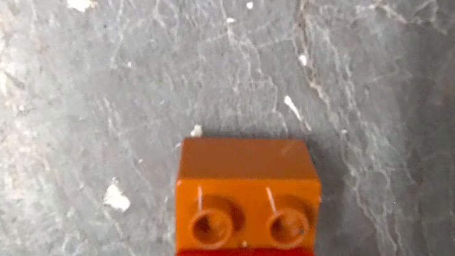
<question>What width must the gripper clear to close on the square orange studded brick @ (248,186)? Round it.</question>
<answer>3 cm.</answer>
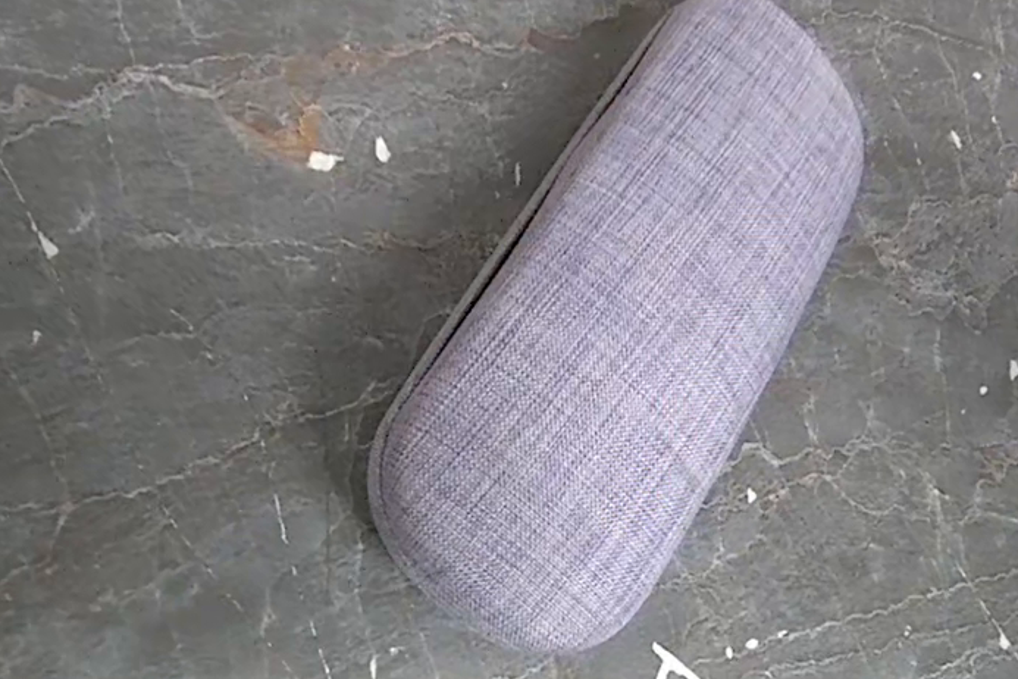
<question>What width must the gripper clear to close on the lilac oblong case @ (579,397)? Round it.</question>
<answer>6 cm.</answer>
